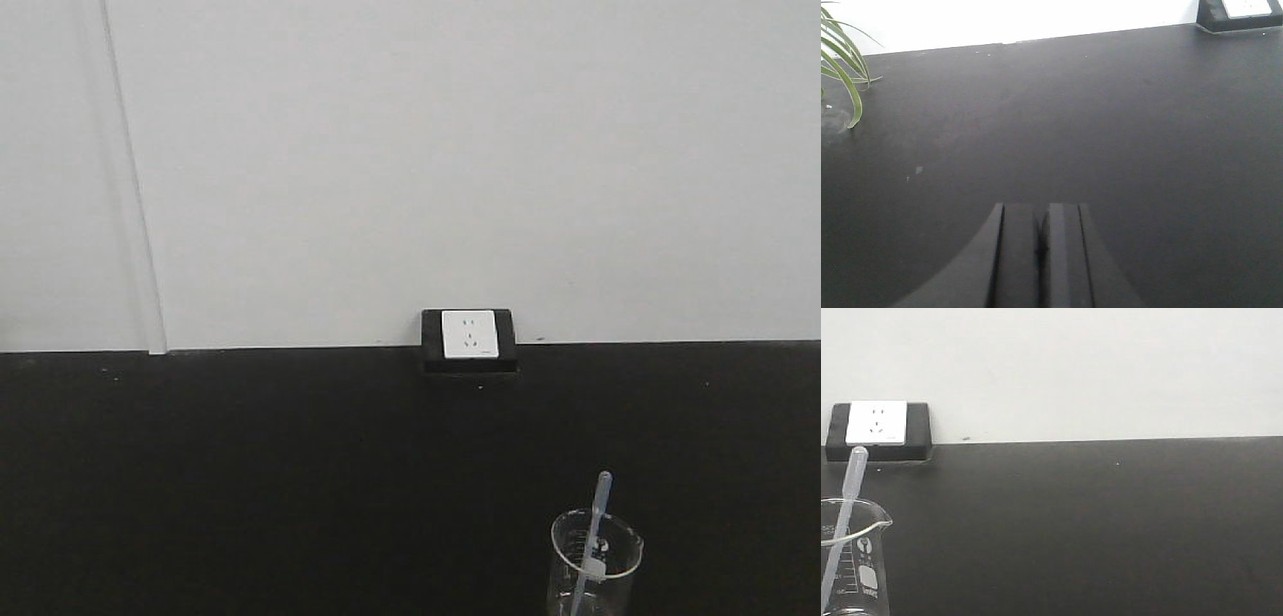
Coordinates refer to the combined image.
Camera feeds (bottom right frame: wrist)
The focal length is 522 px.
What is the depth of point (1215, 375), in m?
0.852
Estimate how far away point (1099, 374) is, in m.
0.841
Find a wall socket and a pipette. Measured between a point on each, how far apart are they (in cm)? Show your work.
Wall socket: at (877, 422), depth ≈ 80.8 cm
Pipette: at (836, 550), depth ≈ 33.4 cm
Gap in the image plane ≈ 20.4 cm
Depth gap = 80.8 − 33.4 = 47.4 cm
Distance = √(gap in the image plane² + depth gap²) = √(20.4² + 47.4²) = 51.6 cm
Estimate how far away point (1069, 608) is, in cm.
42.8
